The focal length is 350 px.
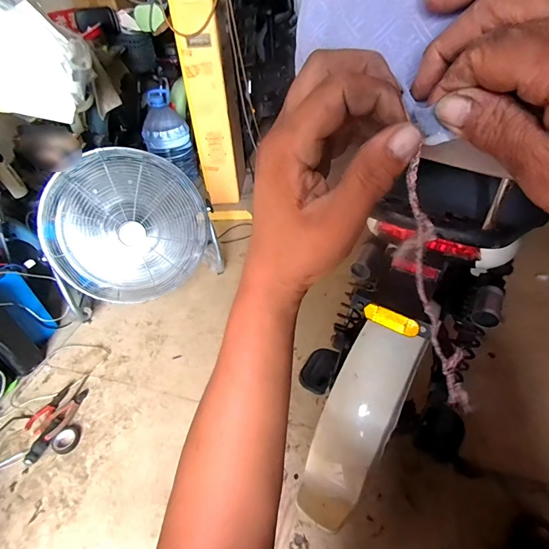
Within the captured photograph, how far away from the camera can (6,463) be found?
2.899ft

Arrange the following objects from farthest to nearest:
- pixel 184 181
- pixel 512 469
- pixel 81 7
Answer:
pixel 81 7 → pixel 184 181 → pixel 512 469

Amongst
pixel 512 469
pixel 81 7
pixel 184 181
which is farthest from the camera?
pixel 81 7

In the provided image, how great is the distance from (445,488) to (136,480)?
2.323 feet

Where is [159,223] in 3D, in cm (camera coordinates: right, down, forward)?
(-37.6, -16.7, 114.4)

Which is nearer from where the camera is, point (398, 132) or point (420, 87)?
point (398, 132)

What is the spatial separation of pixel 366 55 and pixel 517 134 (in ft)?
0.313

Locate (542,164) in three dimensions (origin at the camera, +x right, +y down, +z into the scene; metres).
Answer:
(0.112, -0.046, 0.147)

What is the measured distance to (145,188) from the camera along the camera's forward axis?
1.110 m

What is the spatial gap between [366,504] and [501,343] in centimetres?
60.6

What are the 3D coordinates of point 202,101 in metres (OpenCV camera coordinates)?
(-0.285, -0.685, 1.393)

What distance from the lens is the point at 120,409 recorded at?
3.212ft

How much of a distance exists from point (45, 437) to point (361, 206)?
42.76 inches

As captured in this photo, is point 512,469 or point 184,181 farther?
point 184,181

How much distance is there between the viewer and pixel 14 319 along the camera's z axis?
3.452 ft

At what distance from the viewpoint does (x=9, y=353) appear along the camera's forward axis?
3.397 ft

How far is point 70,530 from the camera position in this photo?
0.766 m

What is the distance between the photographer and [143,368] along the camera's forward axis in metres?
1.088

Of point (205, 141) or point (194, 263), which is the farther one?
point (205, 141)

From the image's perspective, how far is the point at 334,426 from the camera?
0.550m

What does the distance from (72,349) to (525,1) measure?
1.325m

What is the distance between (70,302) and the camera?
1.153 meters

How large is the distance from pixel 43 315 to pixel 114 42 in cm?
147.4
